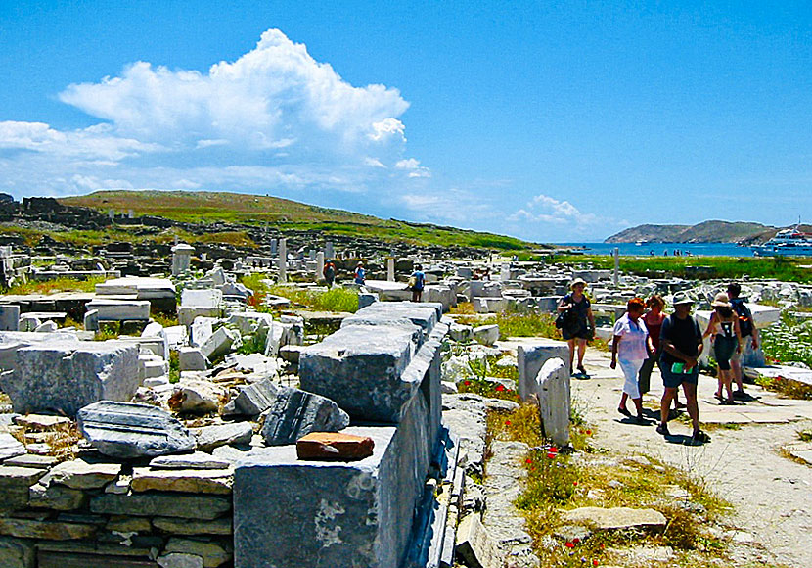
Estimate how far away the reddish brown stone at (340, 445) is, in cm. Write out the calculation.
Edge pixels: (296, 446), (373, 447)
Real size ≈ 33.9 cm
Apparent size = sqrt((373 - 296)^2 + (447 - 446)^2) = 77 px
Focal length ≈ 660 px
Distance from the camera = focal length * real size / apparent size = 660 * 33.9 / 77 = 290.6 cm
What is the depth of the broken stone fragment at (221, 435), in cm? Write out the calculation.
Edge pixels: (195, 440), (253, 432)
Real size ≈ 33.4 cm
Apparent size = sqrt((253 - 195)^2 + (440 - 432)^2) = 59 px
Distance from the camera = focal length * real size / apparent size = 660 * 33.4 / 59 = 373.6 cm
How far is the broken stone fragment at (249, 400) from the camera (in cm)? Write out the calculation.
Edge pixels: (221, 413), (278, 389)
Real size ≈ 42.4 cm
Apparent size = sqrt((278 - 221)^2 + (413 - 389)^2) = 62 px
Distance from the camera = focal length * real size / apparent size = 660 * 42.4 / 62 = 451.4 cm
